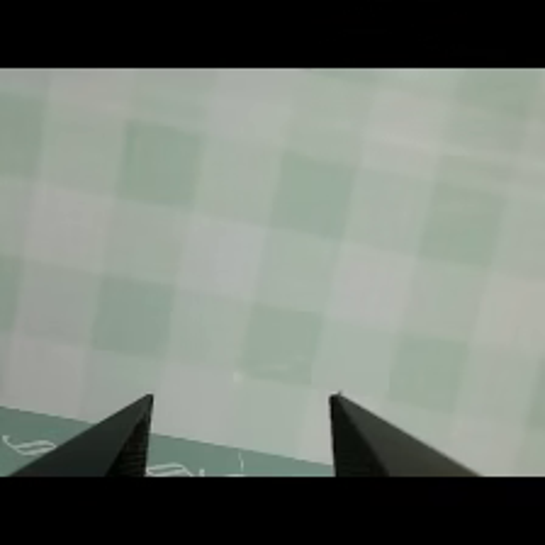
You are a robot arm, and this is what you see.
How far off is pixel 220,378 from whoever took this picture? Maybe 298 mm.
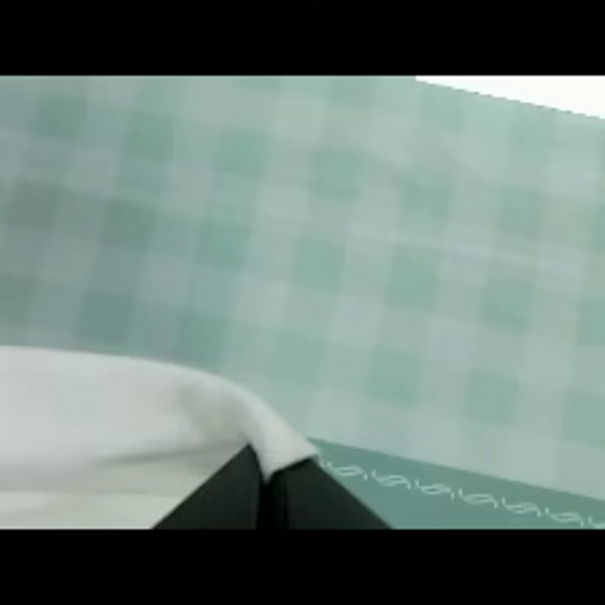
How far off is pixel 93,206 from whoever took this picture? Maybe 513 mm.
